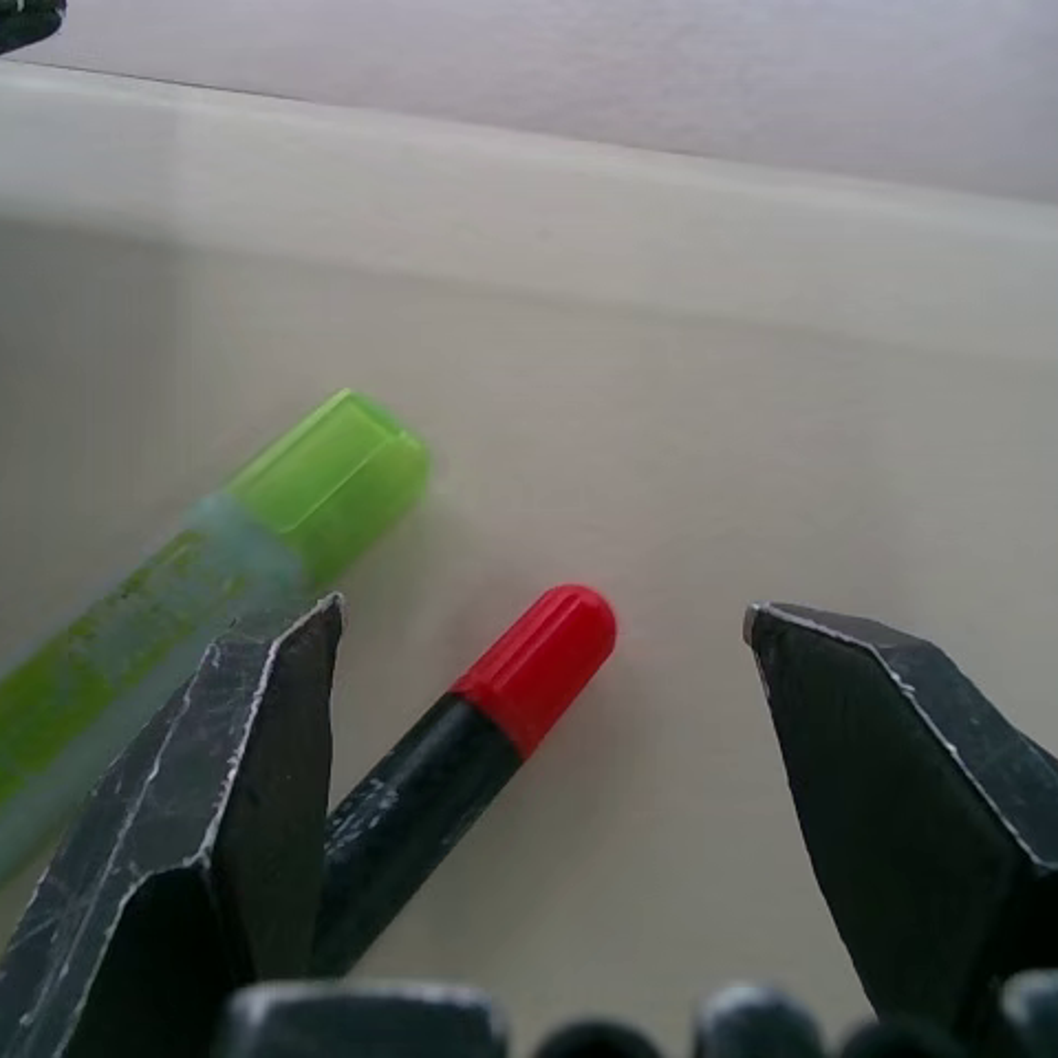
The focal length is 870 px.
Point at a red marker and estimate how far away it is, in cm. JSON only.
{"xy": [400, 821], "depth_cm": 13.6}
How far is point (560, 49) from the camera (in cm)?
22.6
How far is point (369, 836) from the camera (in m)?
0.134
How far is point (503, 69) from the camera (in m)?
0.220
